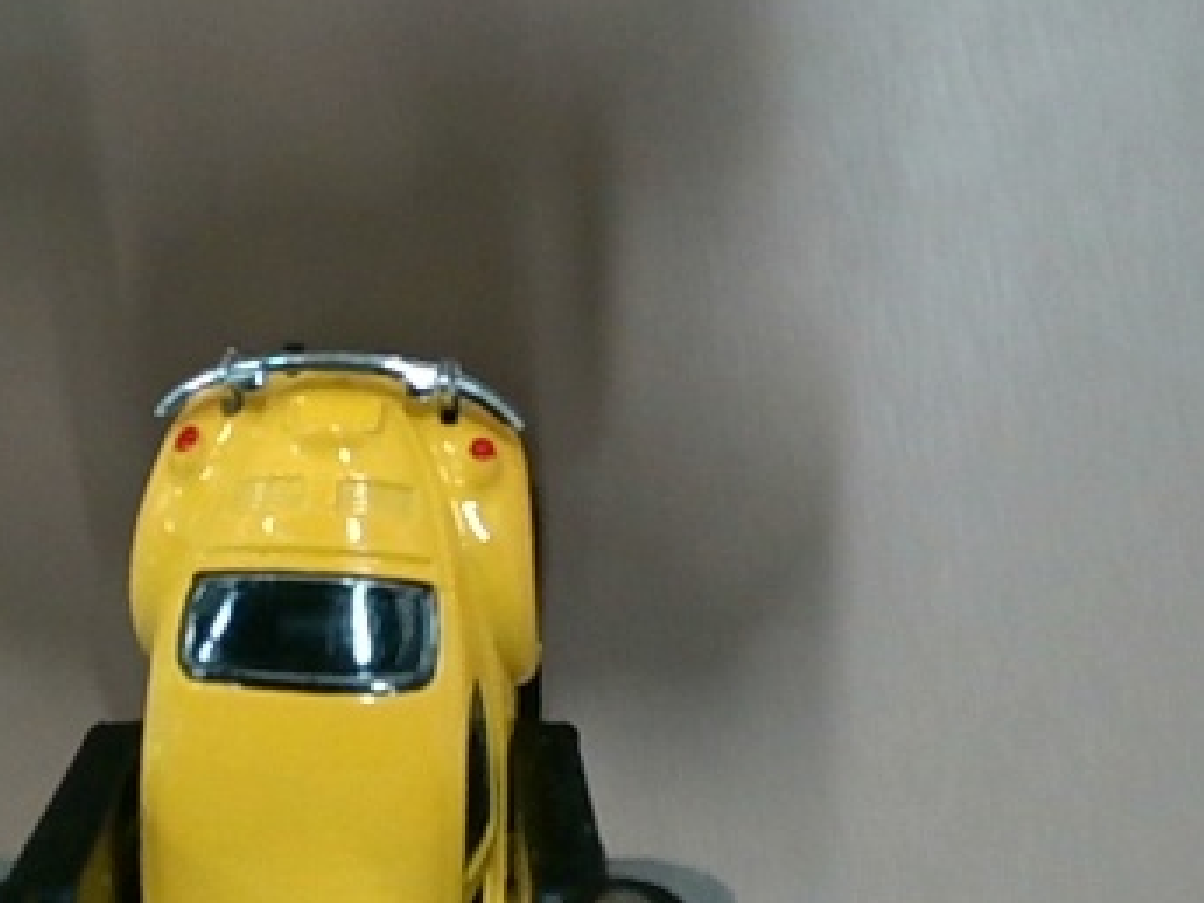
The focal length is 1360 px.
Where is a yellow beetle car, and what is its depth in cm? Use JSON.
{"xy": [337, 621], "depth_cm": 13.4}
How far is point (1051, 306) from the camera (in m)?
0.150
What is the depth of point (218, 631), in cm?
13.5
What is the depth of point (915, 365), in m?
0.153
